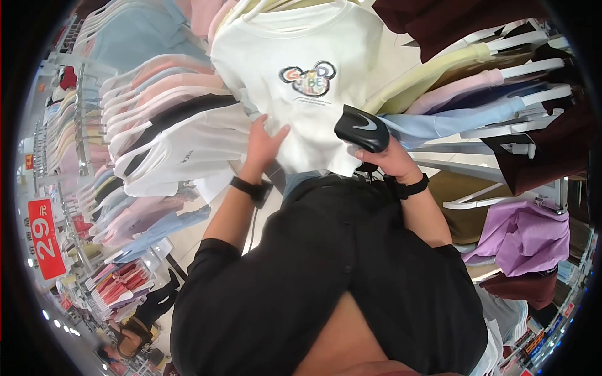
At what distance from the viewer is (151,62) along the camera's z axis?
314 mm

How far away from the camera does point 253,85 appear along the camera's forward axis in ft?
1.437

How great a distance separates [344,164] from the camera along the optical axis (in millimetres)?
389

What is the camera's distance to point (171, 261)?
5.557 ft

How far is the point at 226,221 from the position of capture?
37.1cm

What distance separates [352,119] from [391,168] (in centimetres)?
12.1

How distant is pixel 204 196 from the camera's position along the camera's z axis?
1.497 metres

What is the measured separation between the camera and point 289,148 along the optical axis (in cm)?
61.9

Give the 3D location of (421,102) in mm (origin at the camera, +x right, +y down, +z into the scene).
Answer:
(162, -119, 224)

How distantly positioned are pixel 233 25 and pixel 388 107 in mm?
339

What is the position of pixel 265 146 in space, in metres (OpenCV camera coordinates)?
(-0.094, -0.083, 0.402)

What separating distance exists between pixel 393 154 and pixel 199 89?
48.6cm

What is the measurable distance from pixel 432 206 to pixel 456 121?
22.3 centimetres

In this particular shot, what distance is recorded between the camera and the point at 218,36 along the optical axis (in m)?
0.274

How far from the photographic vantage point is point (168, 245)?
5.249ft

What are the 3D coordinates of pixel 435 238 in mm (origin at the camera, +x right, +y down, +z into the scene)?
(256, 107, 320)

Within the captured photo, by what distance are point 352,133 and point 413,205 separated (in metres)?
0.196
